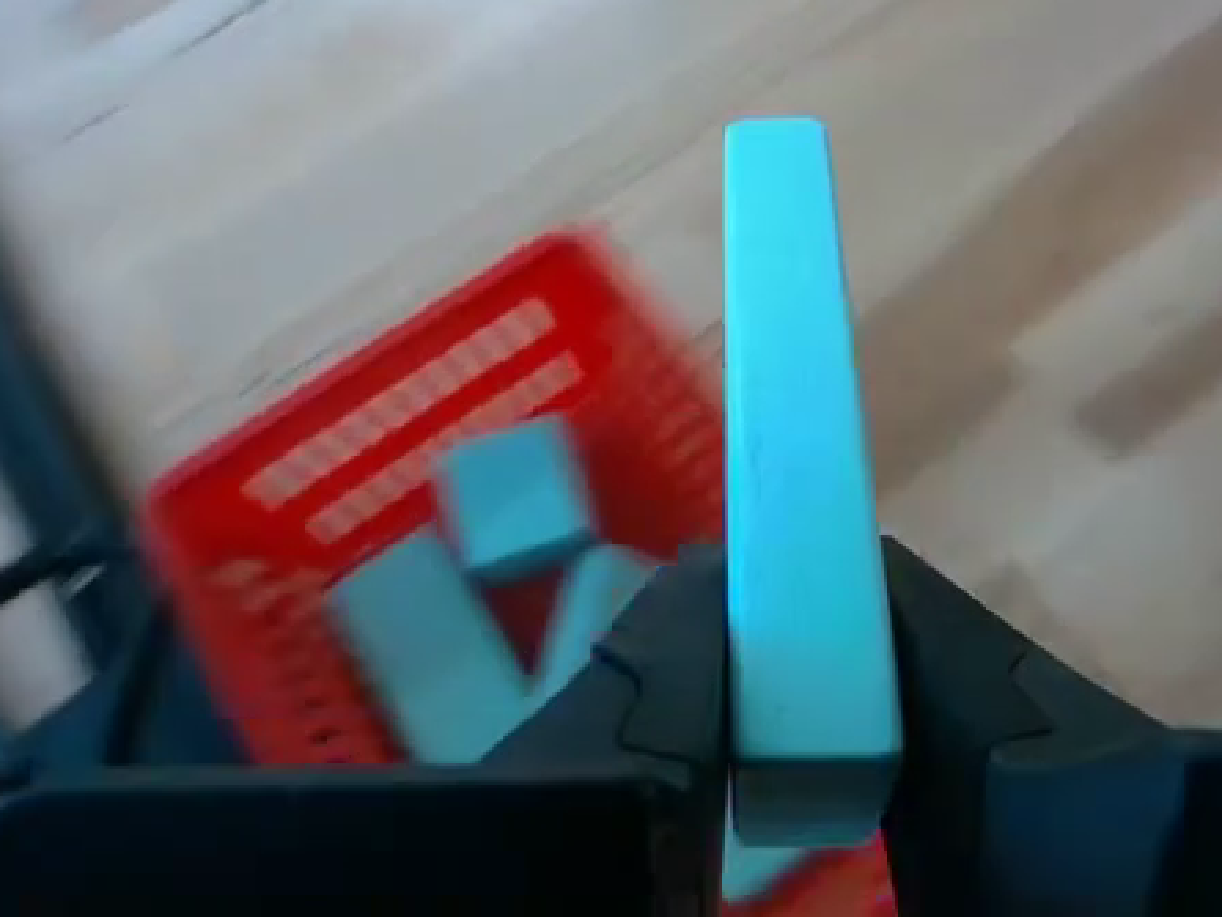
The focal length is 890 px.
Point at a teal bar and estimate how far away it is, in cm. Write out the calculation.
Location: (789, 451)
Edges: (725, 483), (871, 480)
Size in the image = √((871 - 725)² + (483 - 480)²) = 146 px
Real size ≈ 1.5 cm
Distance = focal length × real size / size in the image = 890 × 1.5 / 146 = 9.1 cm
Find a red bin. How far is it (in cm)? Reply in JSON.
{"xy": [416, 523], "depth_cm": 22.3}
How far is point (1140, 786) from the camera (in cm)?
4.3
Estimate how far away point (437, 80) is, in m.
0.291
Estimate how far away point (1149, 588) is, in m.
0.230
